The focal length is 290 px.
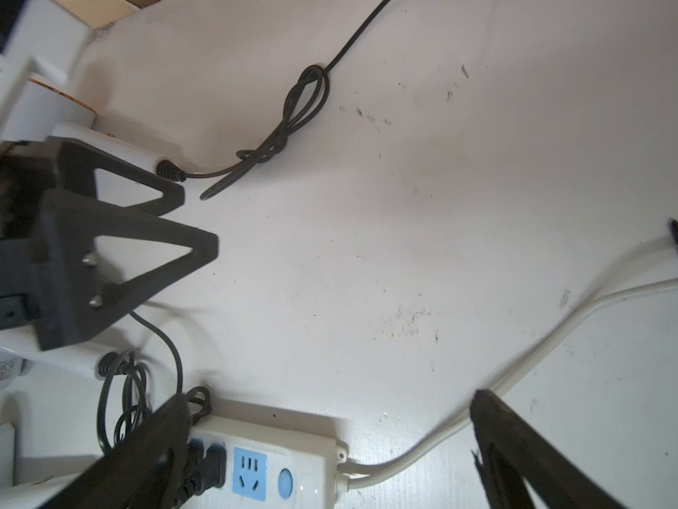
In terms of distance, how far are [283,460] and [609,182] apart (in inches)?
12.58

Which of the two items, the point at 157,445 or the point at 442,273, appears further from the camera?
the point at 442,273

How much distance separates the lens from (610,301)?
21.1 cm

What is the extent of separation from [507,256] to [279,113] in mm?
251

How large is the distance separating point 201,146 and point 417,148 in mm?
240

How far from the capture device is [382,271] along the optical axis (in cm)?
25.5

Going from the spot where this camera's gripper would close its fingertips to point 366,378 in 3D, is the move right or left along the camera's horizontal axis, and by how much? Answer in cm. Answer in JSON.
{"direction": "right", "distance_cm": 2.8}

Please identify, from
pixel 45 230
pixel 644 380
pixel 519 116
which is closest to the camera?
pixel 45 230

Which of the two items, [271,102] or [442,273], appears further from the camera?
[271,102]

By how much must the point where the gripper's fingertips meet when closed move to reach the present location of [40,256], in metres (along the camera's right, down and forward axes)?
(-0.133, -0.048, 0.027)

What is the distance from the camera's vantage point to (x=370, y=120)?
0.899 ft

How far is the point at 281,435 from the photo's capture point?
0.811 ft

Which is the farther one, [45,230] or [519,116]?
[519,116]

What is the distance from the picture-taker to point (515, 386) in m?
0.222

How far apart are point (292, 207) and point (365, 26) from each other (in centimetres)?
18.4

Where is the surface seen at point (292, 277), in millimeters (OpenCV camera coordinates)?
(-46, 20, 276)

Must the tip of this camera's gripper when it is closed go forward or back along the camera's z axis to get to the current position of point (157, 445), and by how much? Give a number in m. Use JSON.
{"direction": "back", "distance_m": 0.018}

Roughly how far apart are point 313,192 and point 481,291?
168 mm

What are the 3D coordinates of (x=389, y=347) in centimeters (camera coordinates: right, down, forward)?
(4.2, 7.4, 24.7)

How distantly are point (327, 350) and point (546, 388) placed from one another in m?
0.167

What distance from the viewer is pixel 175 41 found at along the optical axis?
1.151 ft

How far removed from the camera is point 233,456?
0.242 m

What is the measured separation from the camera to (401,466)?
0.233 m

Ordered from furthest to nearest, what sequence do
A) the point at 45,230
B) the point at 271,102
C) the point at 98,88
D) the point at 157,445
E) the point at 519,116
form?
the point at 98,88 → the point at 271,102 → the point at 519,116 → the point at 45,230 → the point at 157,445

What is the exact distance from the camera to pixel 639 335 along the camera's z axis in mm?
207

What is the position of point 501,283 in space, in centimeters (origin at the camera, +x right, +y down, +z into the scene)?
(12.7, 2.1, 23.1)

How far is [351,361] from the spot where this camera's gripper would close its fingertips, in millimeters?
163
